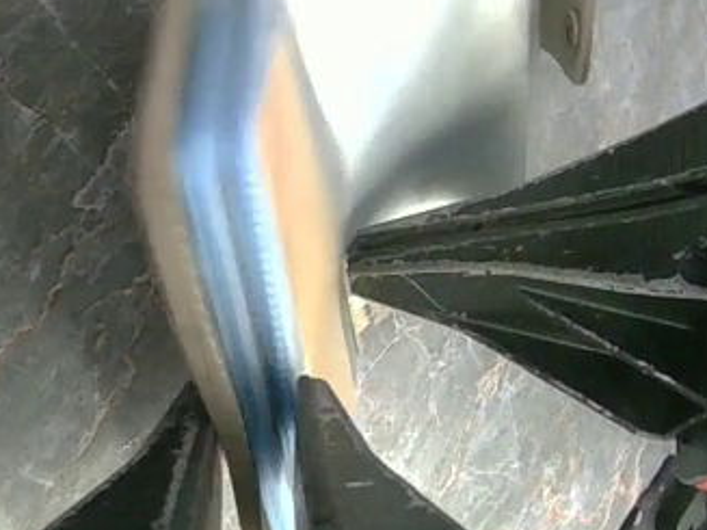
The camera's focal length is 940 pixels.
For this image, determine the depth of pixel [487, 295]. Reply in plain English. 20.0 cm.
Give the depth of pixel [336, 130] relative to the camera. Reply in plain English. It's roughly 19.2 cm from the lens.
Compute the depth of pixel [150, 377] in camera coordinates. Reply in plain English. That's 18.6 cm.
